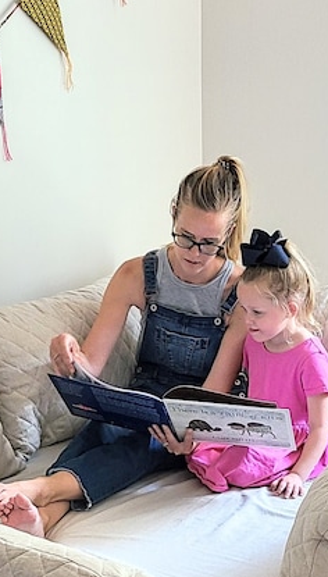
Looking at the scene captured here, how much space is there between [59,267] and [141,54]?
61 centimetres

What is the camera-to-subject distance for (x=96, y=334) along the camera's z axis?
2.61 meters

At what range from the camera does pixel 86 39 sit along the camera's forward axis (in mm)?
3004

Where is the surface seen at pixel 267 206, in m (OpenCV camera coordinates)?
(0.29, -0.23, 3.45)

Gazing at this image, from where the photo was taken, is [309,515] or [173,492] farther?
[173,492]

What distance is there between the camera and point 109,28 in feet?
10.1

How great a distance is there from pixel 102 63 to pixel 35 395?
3.10ft

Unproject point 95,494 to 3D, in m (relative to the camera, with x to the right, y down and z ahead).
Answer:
(-0.13, 0.40, 2.33)

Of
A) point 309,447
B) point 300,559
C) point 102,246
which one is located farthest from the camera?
point 102,246

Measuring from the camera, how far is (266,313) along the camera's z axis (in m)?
2.37

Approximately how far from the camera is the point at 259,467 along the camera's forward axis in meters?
2.41

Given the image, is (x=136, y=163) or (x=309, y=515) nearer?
(x=309, y=515)

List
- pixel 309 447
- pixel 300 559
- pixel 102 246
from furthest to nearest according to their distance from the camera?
pixel 102 246 → pixel 309 447 → pixel 300 559

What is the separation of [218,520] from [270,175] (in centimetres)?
142

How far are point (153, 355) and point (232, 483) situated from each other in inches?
14.7

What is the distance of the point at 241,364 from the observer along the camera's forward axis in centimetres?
255

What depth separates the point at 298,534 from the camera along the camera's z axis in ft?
5.90

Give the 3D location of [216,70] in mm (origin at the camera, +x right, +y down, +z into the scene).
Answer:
(142, -594, 3437)

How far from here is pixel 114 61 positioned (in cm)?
311

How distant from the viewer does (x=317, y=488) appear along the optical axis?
1820 millimetres

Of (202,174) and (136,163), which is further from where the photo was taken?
(136,163)

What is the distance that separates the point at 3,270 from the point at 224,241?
59 cm

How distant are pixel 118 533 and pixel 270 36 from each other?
1.66 meters
